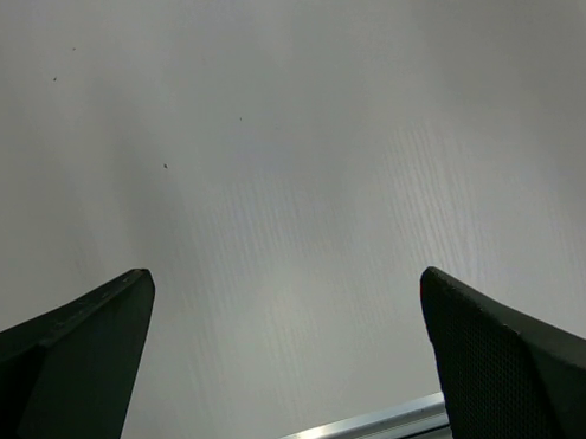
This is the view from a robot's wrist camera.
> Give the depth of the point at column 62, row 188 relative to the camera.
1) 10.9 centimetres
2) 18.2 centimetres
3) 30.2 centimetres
3
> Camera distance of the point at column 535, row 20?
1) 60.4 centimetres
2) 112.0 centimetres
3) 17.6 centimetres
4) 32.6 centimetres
4
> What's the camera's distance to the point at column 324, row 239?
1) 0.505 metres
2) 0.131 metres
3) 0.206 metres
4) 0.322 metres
4
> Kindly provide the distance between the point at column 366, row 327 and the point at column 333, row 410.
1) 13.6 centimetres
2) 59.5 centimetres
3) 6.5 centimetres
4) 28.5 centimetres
3
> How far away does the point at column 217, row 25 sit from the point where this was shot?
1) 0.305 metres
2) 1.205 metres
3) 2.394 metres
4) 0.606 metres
1
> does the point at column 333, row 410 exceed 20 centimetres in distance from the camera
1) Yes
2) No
1
